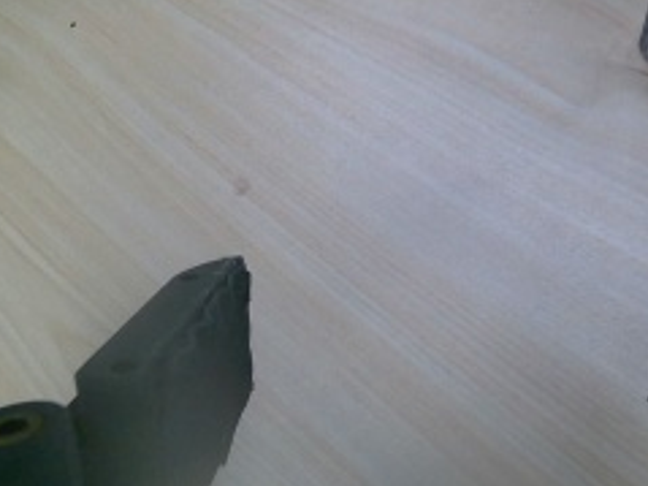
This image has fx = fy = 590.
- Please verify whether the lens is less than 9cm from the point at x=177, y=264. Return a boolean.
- false
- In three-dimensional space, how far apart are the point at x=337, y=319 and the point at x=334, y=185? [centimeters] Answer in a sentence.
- The actual distance between the point at x=337, y=319 and the point at x=334, y=185 is close to 4.3cm.
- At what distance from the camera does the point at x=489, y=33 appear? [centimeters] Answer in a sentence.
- The z-distance from the camera to the point at x=489, y=33 is 18.3cm.
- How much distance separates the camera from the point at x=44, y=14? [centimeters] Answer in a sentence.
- Seen from the camera, the point at x=44, y=14 lies at a depth of 26.4cm.
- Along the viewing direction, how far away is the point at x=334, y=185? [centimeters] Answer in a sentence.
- The estimated depth of the point at x=334, y=185 from the camera is 19.0cm.
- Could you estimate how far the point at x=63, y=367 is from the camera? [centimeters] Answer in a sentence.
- The distance from the camera to the point at x=63, y=367 is 21.3cm.
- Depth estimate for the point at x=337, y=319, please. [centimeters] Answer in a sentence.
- Relative to the camera, the point at x=337, y=319 sits at a depth of 17.9cm.
